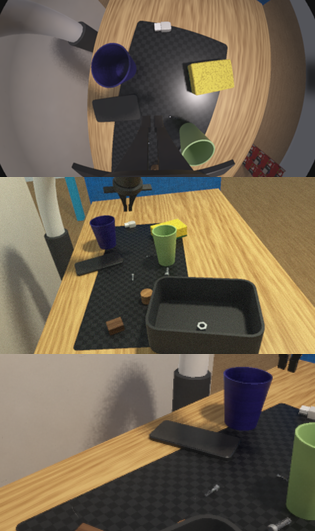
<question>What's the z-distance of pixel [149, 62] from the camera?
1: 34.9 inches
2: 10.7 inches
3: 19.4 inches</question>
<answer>2</answer>
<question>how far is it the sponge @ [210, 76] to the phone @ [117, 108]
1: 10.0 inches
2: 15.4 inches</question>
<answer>1</answer>
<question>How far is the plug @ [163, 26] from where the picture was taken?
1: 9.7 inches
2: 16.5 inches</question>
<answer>1</answer>
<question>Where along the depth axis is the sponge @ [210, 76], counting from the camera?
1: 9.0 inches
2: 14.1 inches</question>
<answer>1</answer>
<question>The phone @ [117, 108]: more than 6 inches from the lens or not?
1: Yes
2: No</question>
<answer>1</answer>
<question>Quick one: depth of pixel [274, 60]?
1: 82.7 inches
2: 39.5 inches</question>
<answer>2</answer>
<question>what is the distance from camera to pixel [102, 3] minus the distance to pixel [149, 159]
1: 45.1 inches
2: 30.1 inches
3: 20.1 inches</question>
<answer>2</answer>
